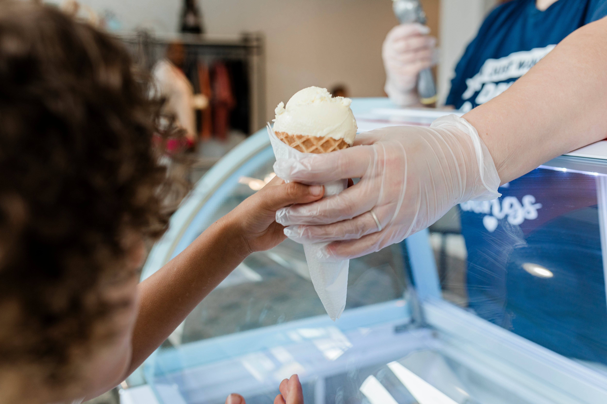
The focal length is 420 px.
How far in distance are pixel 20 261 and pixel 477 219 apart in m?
0.81

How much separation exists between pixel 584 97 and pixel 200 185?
1.10 metres

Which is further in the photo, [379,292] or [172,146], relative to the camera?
[379,292]

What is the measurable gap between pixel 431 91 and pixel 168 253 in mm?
985

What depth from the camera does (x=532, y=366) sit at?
80 centimetres

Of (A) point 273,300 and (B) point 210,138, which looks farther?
(B) point 210,138

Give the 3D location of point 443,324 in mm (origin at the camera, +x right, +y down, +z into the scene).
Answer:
(347, 305, 1038)

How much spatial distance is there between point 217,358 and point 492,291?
0.71 m

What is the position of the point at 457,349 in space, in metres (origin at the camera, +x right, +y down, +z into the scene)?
(0.34, 0.33, 0.94)

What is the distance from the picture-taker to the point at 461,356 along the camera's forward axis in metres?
0.91

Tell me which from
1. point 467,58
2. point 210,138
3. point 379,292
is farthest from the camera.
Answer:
point 210,138

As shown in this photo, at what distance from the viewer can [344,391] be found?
2.96 feet

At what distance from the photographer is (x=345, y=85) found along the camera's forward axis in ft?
20.9

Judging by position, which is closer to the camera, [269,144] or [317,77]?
[269,144]

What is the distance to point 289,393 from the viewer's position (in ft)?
2.86

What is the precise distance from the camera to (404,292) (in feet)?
4.04

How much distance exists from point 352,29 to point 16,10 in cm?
643

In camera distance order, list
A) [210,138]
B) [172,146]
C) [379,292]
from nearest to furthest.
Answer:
1. [172,146]
2. [379,292]
3. [210,138]

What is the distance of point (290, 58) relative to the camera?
596cm

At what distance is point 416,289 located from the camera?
3.96 ft

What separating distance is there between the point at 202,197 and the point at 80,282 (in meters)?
0.96

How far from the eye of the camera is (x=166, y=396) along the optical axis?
1006 mm

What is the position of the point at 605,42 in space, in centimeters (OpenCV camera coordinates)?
(54, -29, 75)
